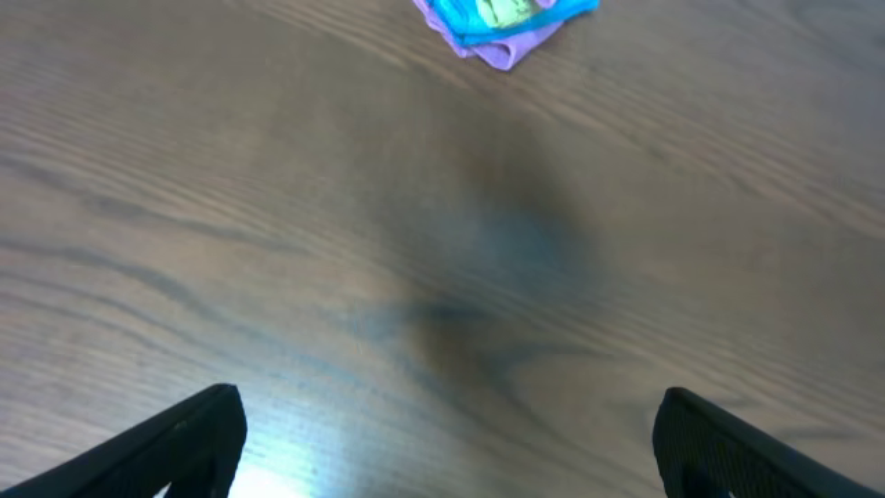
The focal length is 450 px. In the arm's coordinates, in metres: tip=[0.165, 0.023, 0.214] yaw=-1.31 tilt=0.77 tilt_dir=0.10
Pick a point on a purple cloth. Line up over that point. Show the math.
Purple cloth: pixel (502, 53)
Going straight down, the gripper lands at: (391, 396)
Gap right in the image ≈ 0.080 m
Gap up in the image ≈ 0.274 m
Image right, in the arm's axes = (cos(yaw), sin(yaw)) = (cos(-1.31), sin(-1.31)) = (0.258, -0.966)
Image up, in the arm's axes = (-sin(yaw), cos(yaw)) = (0.966, 0.258)
Move = gap right × image right + gap up × image up = 0.080 × (0.258, -0.966) + 0.274 × (0.966, 0.258) = (0.285, -0.007) m
Goal = tip + move = (0.165, 0.023) + (0.285, -0.007) = (0.450, 0.016) m
Length of the move = √(0.285² + (-0.007)²) = 0.285 m
Lined up already (within 0.02 m)? 0.285 ≥ 0.02, so no
